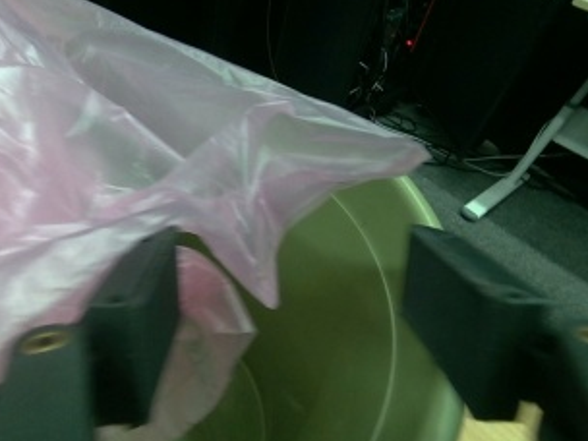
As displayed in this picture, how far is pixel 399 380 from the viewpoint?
14.7 cm

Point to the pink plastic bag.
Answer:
(41, 175)

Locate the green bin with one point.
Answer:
(349, 360)

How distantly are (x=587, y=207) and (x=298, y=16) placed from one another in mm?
1401

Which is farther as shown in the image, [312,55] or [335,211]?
[312,55]

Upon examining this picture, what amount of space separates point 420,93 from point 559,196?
2.361 ft

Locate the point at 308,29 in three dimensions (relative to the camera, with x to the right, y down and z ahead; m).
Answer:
(0.046, -0.651, 1.447)

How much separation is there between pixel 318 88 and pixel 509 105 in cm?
67.7

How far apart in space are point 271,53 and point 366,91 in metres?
0.476

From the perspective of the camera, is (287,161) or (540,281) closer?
(287,161)

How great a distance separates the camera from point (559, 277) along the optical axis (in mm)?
1497

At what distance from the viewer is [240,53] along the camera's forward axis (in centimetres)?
153.0

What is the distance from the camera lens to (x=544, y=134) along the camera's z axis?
1636 millimetres

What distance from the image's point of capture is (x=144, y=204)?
0.131 metres

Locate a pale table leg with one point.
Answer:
(550,132)

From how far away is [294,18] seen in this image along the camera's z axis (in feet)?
4.694

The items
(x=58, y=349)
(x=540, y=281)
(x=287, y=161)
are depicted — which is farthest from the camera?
(x=540, y=281)

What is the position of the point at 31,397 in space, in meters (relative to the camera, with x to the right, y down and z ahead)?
(-0.033, 0.023, 0.050)

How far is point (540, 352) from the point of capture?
0.232 ft

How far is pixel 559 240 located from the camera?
1643 mm
